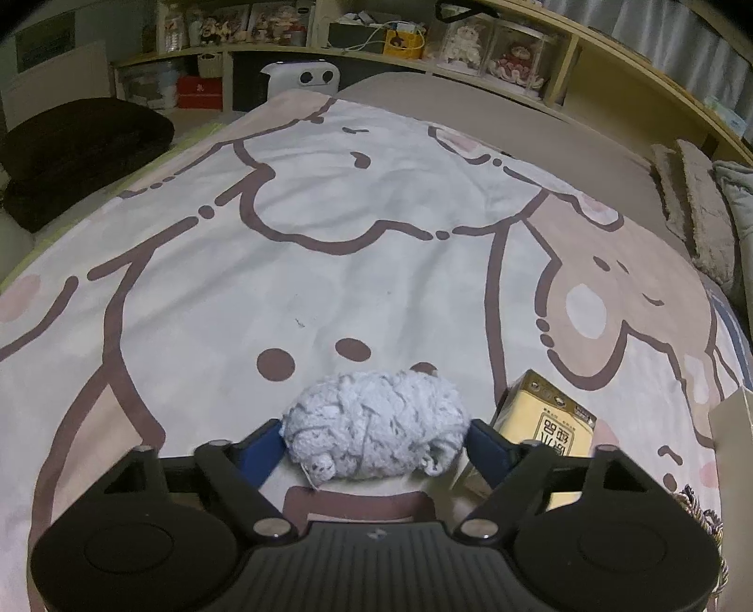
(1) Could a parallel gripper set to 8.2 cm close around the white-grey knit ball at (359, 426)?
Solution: Yes
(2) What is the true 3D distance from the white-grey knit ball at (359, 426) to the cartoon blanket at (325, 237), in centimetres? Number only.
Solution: 15.9
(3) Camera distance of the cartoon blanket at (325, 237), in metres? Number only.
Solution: 0.245
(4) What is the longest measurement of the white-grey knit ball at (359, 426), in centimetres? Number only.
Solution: 7.9
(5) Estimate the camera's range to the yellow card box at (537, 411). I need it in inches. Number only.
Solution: 6.5
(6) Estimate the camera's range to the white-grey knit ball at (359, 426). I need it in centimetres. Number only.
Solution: 13.4
